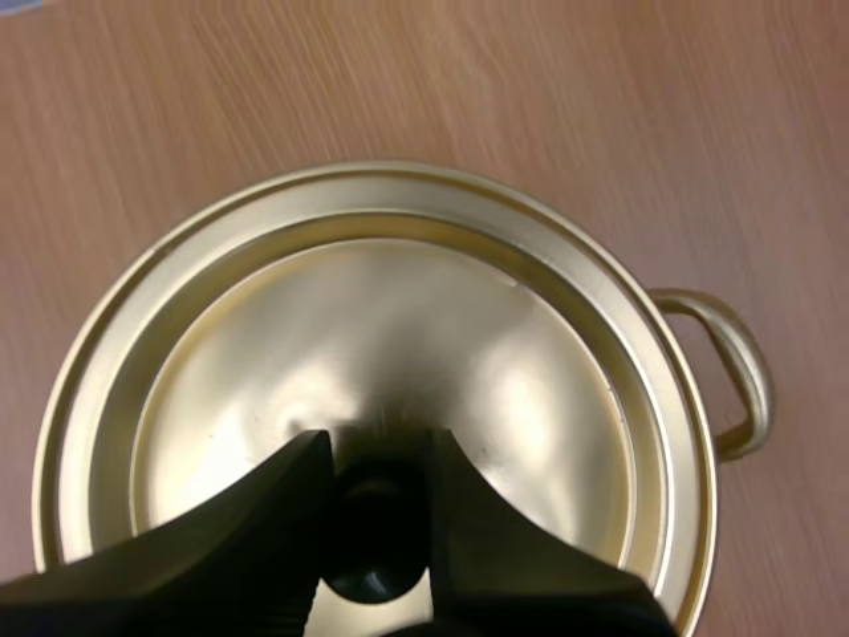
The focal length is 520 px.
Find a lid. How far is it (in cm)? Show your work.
Location: (376, 304)
Edge pixels: (72, 349), (702, 414)
Size in pixels = sqrt((702 - 72)**2 + (414 - 349)**2) = 633 px
Actual size ~ 16.8 cm
Depth = focal length * actual size / size in pixels = 520 * 16.8 / 633 = 13.8 cm
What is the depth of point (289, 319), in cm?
14.6
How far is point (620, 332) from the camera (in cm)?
13.8
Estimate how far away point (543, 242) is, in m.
0.141
